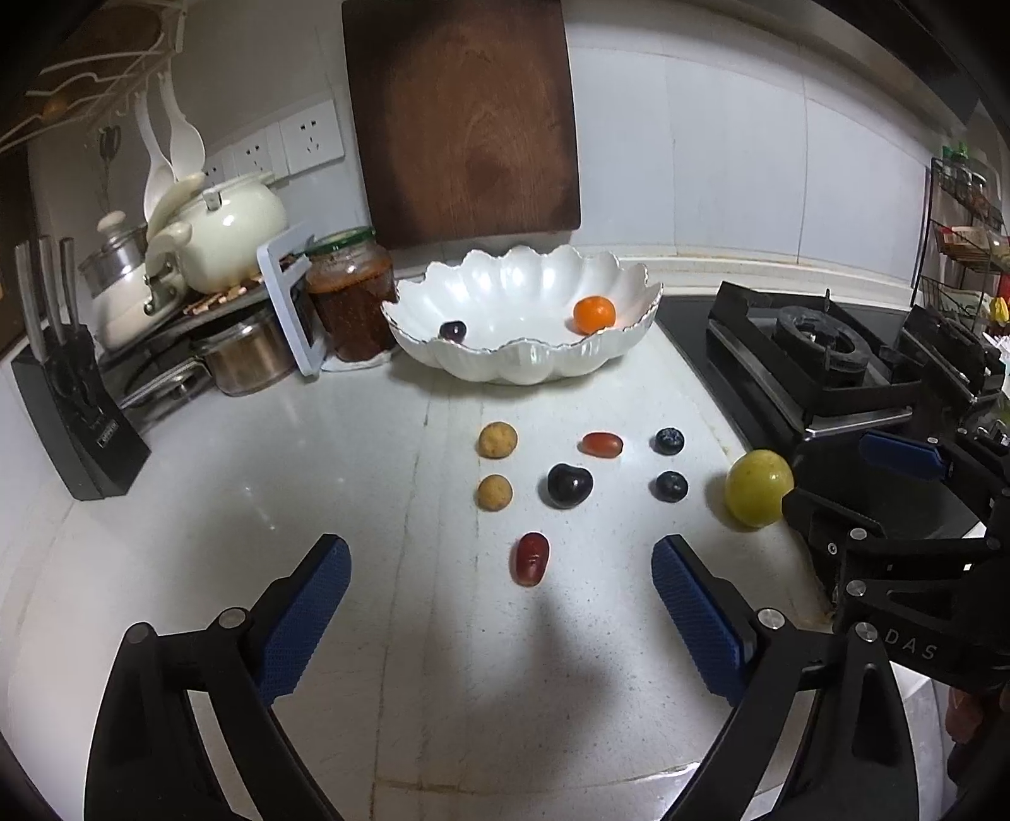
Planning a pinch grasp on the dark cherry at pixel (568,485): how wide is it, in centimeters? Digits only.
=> 2.9
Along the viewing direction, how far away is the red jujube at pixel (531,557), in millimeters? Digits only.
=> 205
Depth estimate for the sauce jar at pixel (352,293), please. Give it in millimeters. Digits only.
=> 368
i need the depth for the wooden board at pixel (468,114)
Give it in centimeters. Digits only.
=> 34.8
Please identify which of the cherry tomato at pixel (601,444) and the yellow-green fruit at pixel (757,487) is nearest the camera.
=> yellow-green fruit
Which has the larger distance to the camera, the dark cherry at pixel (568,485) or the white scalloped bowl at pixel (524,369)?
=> white scalloped bowl
